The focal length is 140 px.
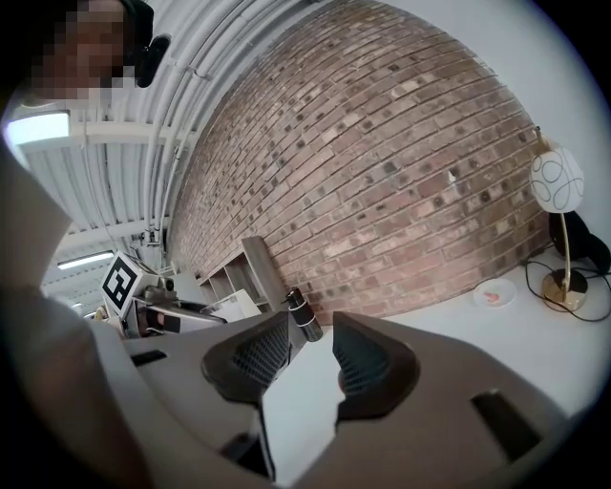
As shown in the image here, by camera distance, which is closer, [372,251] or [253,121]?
[372,251]

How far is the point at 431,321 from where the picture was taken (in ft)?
1.18

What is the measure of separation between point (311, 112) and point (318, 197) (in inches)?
15.23

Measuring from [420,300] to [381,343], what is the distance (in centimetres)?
56.6

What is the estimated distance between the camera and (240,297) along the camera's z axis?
566mm

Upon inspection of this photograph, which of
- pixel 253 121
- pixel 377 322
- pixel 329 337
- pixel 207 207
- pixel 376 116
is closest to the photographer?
pixel 377 322

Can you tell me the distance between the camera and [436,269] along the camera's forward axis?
15.87 inches

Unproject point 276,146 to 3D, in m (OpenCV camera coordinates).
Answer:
(-0.162, -0.467, 0.617)

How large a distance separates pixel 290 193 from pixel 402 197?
45.1 centimetres

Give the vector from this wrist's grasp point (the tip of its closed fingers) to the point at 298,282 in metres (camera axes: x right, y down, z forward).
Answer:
(-0.050, 0.145, 0.602)

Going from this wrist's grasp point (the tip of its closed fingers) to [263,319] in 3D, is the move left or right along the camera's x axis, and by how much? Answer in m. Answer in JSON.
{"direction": "left", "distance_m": 0.027}

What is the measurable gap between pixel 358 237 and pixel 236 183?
78.0cm

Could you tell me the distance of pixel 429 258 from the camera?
1.353 feet

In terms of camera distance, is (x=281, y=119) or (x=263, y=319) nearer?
(x=263, y=319)

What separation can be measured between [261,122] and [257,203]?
459 mm

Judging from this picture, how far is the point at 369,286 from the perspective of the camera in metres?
0.54

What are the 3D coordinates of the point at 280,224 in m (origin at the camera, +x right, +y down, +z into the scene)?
(-0.144, -0.087, 0.693)

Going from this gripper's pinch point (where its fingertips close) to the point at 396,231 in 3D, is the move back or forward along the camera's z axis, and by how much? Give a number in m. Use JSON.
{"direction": "forward", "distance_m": 0.347}

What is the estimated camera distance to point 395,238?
459 millimetres

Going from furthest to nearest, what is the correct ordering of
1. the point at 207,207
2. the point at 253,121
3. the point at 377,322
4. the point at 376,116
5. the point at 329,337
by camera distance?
the point at 207,207 > the point at 253,121 > the point at 329,337 > the point at 376,116 > the point at 377,322

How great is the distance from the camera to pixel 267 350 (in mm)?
74

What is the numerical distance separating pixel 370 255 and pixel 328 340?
1.331 feet

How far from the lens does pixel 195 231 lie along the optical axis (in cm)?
128.9

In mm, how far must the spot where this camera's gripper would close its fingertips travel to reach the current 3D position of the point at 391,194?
489

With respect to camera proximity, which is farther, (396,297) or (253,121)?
(253,121)

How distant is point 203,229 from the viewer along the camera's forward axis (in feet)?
3.81

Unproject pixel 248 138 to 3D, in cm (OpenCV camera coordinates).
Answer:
(-35.4, -60.2, 69.6)
